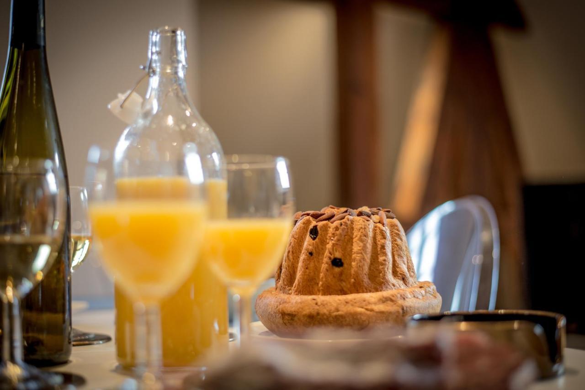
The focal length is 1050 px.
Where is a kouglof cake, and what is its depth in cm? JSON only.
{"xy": [345, 274], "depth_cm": 108.6}
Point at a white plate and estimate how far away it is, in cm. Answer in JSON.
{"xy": [272, 337], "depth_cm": 105.7}
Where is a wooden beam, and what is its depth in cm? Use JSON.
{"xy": [481, 152], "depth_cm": 435.6}
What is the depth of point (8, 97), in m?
1.138
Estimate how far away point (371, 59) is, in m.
3.851
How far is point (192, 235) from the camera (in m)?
0.865
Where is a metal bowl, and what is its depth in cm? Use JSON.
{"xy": [511, 331], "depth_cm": 87.9}
